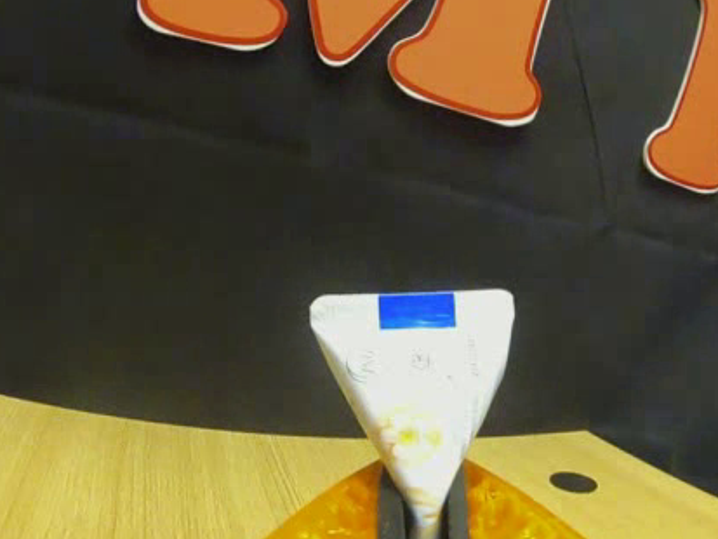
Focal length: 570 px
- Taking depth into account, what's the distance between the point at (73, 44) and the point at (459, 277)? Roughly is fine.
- 44 cm
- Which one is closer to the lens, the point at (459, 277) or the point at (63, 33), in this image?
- The point at (63, 33)
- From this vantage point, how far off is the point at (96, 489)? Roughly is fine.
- 41 cm
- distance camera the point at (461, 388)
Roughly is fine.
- 12 cm
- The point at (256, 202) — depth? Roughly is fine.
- 48 cm
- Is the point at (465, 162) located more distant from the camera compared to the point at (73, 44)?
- Yes
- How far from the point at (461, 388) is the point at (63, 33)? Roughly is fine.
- 44 cm
